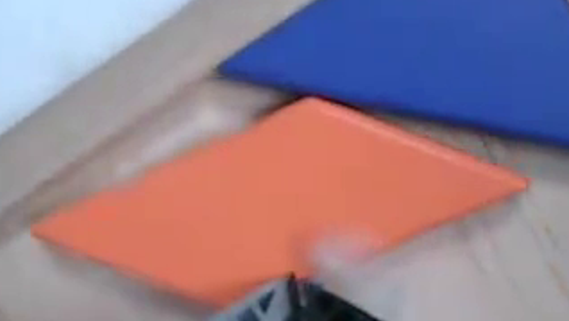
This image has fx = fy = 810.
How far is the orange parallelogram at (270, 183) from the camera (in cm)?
12.2
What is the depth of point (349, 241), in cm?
12.2
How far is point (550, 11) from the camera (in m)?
0.115
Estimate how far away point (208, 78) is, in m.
0.122
